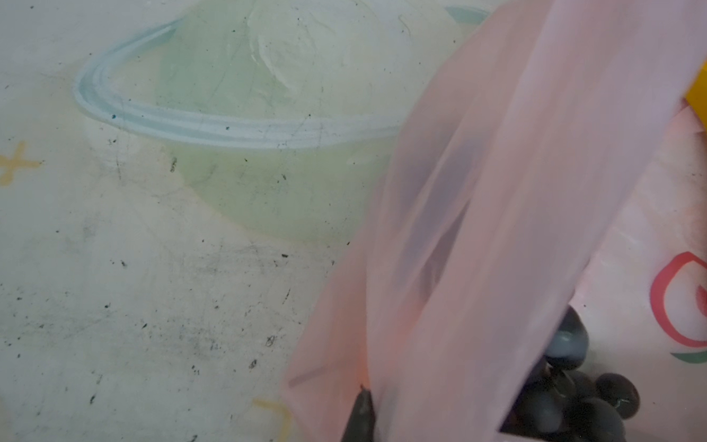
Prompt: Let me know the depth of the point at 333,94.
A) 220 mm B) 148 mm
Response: A)

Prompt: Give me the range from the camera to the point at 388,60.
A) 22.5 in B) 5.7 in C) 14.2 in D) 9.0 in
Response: D)

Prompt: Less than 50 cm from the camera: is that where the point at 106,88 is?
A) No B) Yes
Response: B)

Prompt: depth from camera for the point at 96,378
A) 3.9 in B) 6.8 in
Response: B)

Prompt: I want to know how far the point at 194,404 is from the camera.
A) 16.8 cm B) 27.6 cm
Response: A)

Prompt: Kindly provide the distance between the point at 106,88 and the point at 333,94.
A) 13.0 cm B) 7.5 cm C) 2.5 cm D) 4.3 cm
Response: A)

